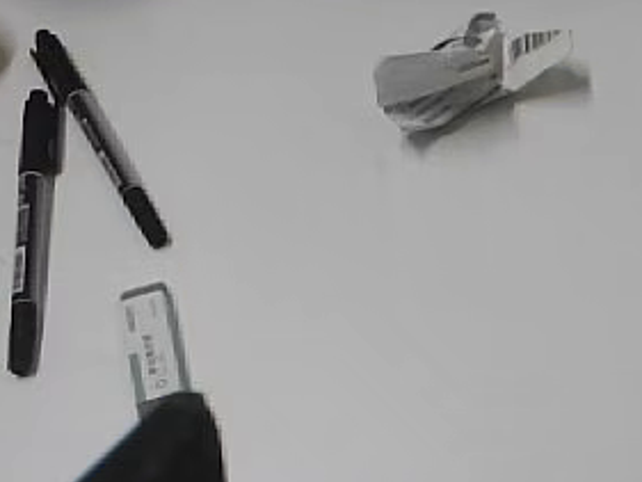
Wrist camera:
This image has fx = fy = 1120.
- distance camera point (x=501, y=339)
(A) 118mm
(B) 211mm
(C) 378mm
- (C) 378mm
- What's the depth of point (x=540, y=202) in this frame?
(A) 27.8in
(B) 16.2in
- (B) 16.2in
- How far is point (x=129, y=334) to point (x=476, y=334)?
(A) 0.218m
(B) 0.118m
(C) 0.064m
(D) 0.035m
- (B) 0.118m
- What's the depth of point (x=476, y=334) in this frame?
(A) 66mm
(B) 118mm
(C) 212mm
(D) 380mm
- (D) 380mm
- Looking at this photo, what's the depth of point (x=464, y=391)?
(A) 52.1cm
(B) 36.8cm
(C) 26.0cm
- (B) 36.8cm
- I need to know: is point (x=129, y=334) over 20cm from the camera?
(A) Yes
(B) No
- (A) Yes
